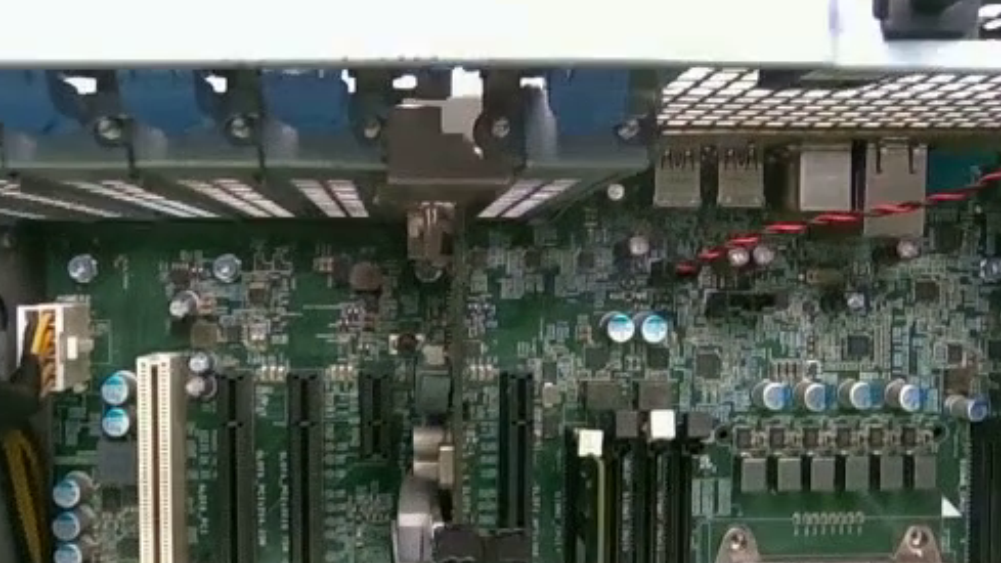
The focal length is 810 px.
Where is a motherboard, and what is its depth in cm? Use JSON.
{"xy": [727, 443], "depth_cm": 24.0}
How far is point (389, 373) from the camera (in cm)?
23.7
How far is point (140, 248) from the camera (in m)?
0.234
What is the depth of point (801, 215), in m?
0.218
